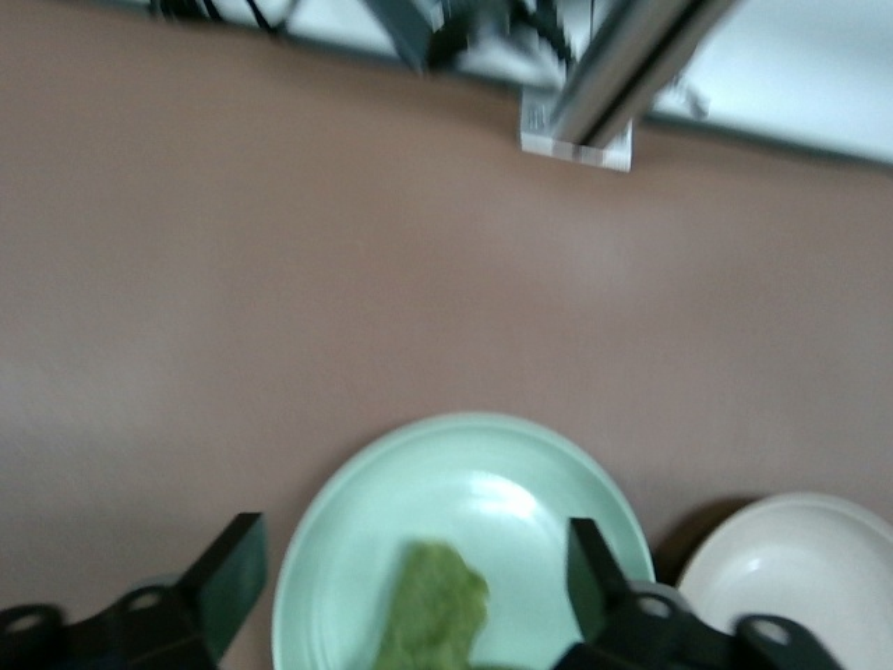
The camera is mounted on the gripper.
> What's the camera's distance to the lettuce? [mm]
It's about 262 mm away.
